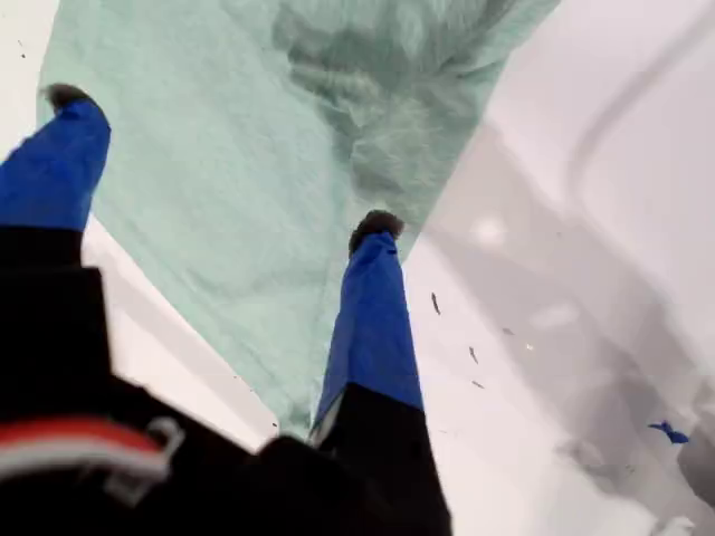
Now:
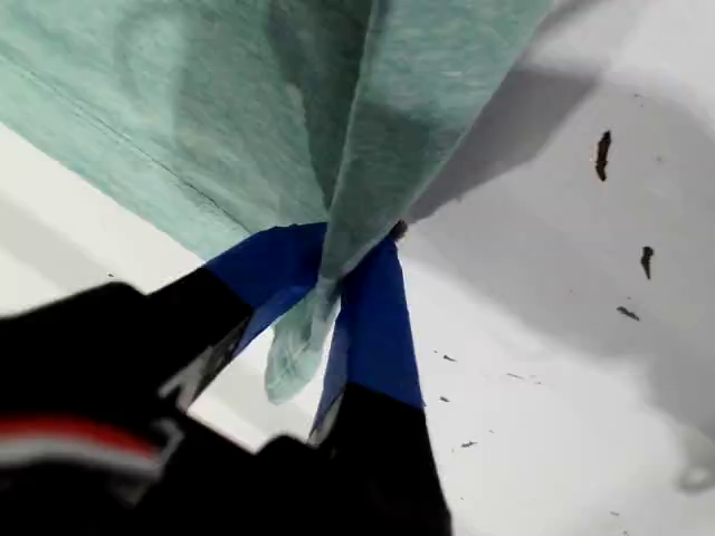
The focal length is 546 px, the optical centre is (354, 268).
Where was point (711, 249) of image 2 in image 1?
[498, 309]
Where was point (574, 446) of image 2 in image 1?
[490, 459]
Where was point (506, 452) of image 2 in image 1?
[455, 471]
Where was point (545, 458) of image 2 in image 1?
[478, 473]
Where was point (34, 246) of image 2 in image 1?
[194, 337]
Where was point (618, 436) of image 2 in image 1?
[509, 446]
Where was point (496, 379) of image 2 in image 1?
[434, 406]
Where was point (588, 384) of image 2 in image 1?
[479, 404]
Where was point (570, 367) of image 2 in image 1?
[467, 392]
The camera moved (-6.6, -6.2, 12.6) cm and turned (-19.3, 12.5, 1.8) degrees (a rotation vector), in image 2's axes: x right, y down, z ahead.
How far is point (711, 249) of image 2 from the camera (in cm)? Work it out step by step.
Match in image 1: (498, 309)
Lens distortion: small
With the camera's turn undone = (498, 309) rotated by (19.3, -12.5, -1.8) degrees = (376, 120)
Parallax in x = 376 - 711 = -335 px
Pixels from centre = 376 - 354 = 22 px
Depth = (focal length · move right - pixels from centre · move ahead) / parallax = (546 · (-6.6) - 22 · 12.6) / (-335) = (-3603.6 - 277.2) / (-335) = -3880.8 / (-335) = 11.6 cm
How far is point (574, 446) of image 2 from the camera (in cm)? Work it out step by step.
Match in image 1: (490, 459)
Lens distortion: small
With the camera's turn undone = (490, 459) rotated by (19.3, -12.5, -1.8) degrees = (366, 262)
Parallax in x = 366 - 574 = -208 px
Pixels from centre = 366 - 354 = 12 px
Depth = (focal length · move right - pixels from centre · move ahead) / parallax = (546 · (-6.6) - 12 · 12.6) / (-208) = (-3603.6 - 151.2) / (-208) = -3754.8 / (-208) = 18.1 cm
